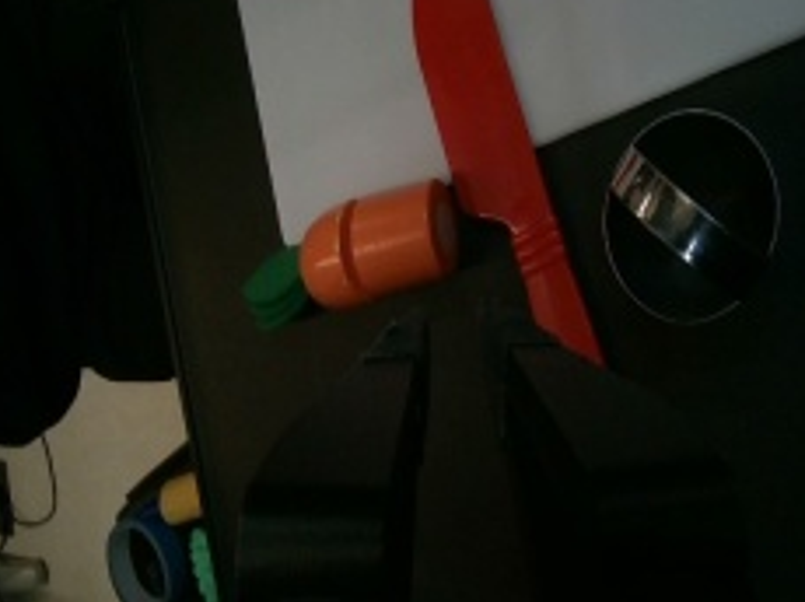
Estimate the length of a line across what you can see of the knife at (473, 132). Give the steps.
True span: about 3.7 cm
Edges: (441, 142), (522, 118)
Apparent span = sqrt((522 - 441)^2 + (142 - 118)^2) = 84 px
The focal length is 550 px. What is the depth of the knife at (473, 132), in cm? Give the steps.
Distance = focal length * true span / apparent span = 550 * 3.7 / 84 = 24.2 cm
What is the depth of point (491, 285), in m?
0.249
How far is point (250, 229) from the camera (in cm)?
31.2
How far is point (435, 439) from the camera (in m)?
0.267
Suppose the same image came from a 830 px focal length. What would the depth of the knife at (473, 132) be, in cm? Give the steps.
Distance = focal length * true span / apparent span = 830 * 3.7 / 84 = 36.6 cm
